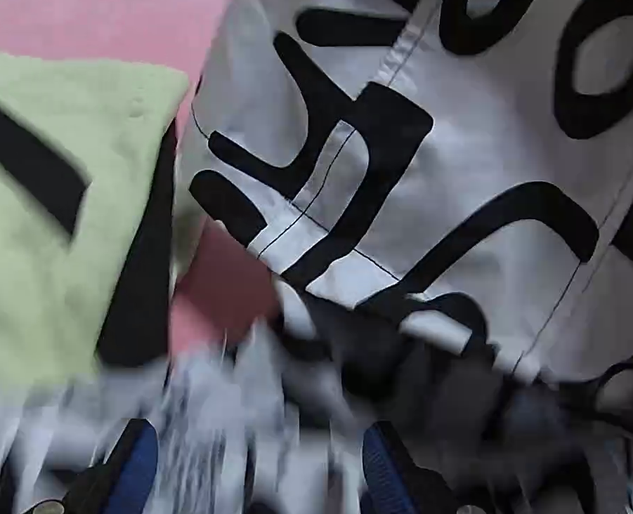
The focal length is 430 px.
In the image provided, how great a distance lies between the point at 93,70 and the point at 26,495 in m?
0.210

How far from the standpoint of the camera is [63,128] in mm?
171

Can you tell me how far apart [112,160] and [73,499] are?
5.55 inches

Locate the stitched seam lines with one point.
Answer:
(326, 174)

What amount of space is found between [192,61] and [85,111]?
18.8 cm

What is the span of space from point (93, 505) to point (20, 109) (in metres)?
0.198

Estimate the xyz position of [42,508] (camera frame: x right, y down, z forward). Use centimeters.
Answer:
(-5.1, 4.7, 5.9)

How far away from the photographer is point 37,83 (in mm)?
187

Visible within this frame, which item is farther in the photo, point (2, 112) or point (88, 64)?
point (88, 64)

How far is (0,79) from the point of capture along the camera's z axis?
0.182 meters

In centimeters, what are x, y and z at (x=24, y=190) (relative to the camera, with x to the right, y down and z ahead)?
(-11.8, -3.2, 14.7)

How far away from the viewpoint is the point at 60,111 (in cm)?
17.8

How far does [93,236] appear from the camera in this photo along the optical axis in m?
0.146

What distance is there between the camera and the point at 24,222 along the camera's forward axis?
13.9 cm

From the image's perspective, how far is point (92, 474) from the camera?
0.075m

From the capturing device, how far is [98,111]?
0.181 m
